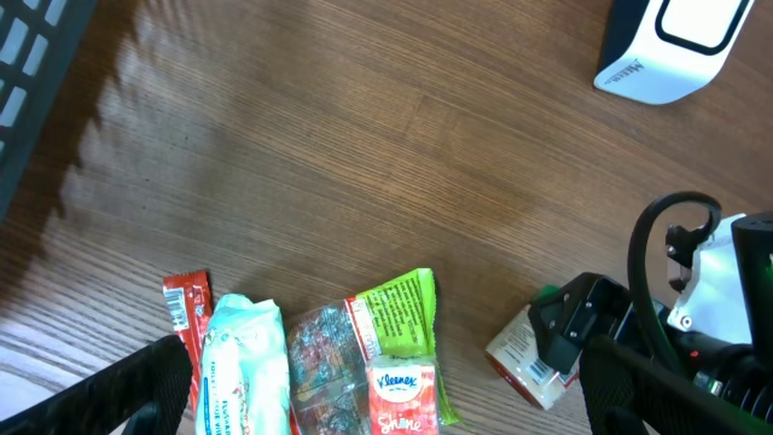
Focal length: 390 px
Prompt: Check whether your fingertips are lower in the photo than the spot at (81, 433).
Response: No.

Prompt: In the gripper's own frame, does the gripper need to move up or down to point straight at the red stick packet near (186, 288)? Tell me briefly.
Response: Move down.

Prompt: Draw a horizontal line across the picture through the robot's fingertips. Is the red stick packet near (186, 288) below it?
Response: No.

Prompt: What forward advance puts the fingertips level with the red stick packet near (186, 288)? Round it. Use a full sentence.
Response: Along the tool axis, the red stick packet near (186, 288) sits beyond the tool tip by 18 cm.

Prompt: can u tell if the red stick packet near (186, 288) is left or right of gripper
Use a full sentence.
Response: Compared with the jaws, the red stick packet near (186, 288) is off to the left.

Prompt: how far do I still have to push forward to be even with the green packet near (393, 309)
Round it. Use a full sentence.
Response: Moving straight along its axis, the tool tip reaches the level of the green packet near (393, 309) after 18 cm.

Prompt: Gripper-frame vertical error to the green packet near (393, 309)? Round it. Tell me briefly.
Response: It's 13 cm down in the gripper's frame.

